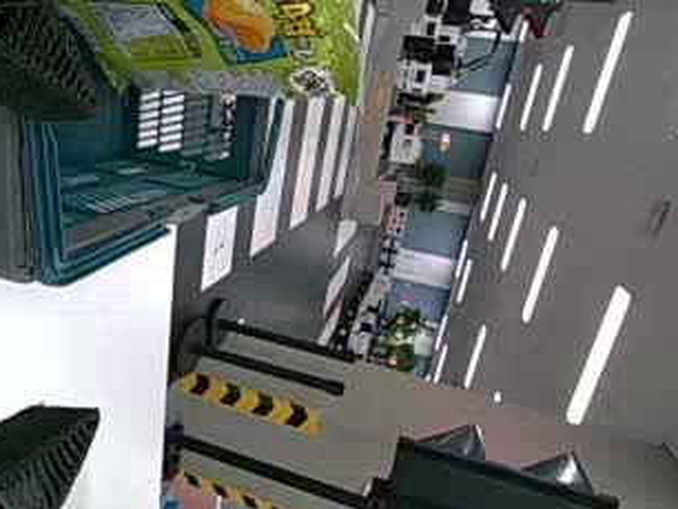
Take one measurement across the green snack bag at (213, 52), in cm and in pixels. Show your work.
Real span ≈ 20.8 cm
Edge pixels: (94, 52), (357, 52)
Span in pixels = 357 - 94 = 263 px
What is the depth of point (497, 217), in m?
9.916
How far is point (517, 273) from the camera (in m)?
7.194
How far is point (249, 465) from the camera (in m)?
1.749
